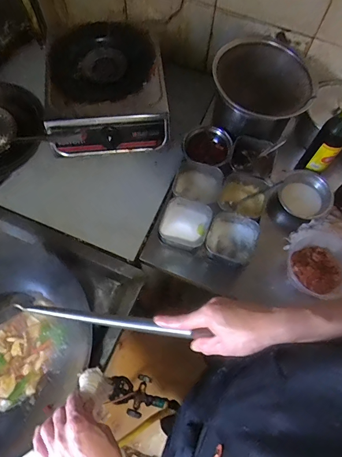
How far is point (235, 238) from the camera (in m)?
0.704
